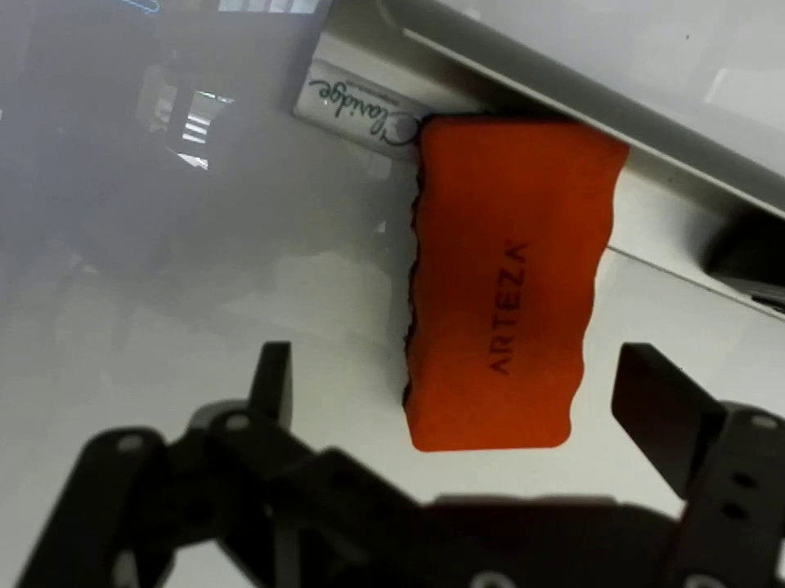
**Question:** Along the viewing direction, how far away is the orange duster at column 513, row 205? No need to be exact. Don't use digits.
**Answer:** One hundred sixty-eight millimetres

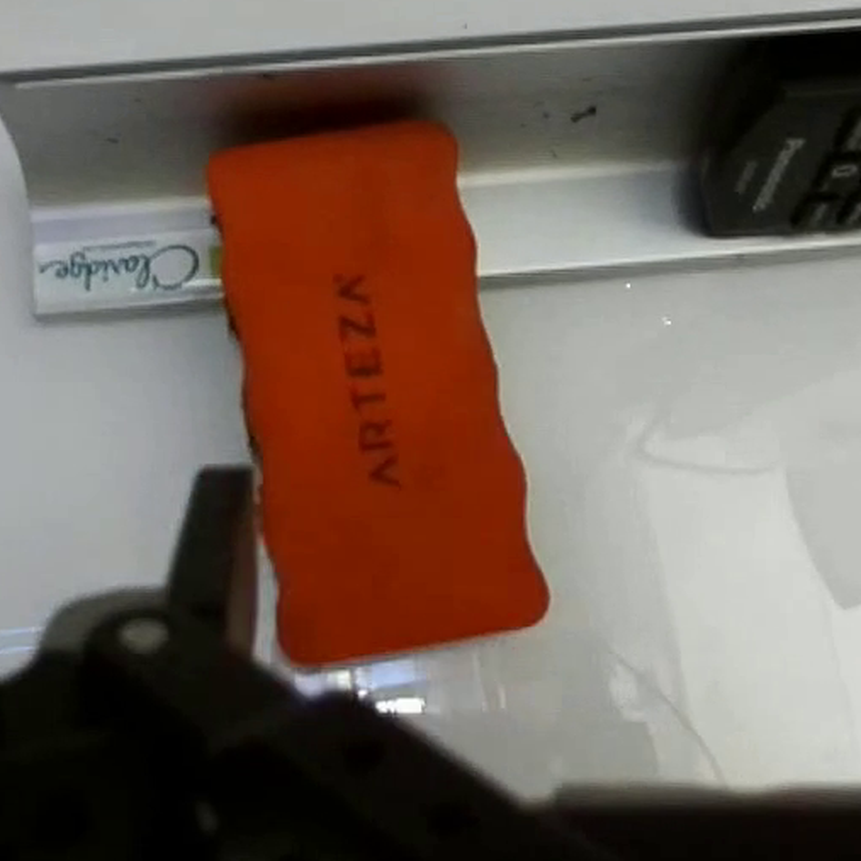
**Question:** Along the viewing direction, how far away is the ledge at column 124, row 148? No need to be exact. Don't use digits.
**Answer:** Two hundred sixty-eight millimetres

